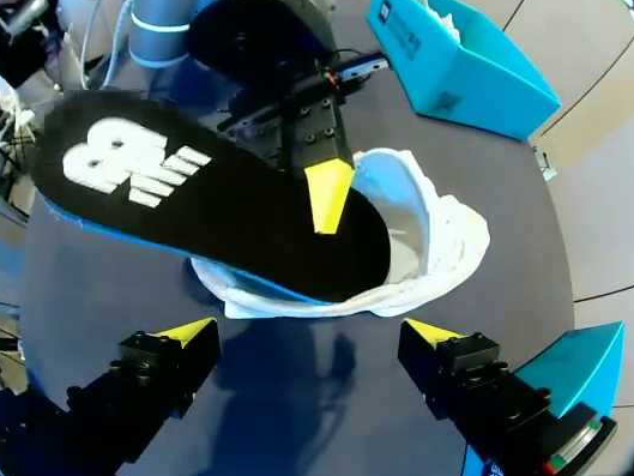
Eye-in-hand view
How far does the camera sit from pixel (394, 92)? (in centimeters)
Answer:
34.8
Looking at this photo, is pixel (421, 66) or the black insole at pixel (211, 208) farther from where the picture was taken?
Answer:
pixel (421, 66)
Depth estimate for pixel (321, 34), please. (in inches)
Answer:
5.1
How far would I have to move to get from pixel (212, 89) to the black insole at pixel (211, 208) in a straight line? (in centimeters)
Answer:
31.7
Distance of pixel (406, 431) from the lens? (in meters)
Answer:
0.209
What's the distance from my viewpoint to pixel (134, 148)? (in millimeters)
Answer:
63
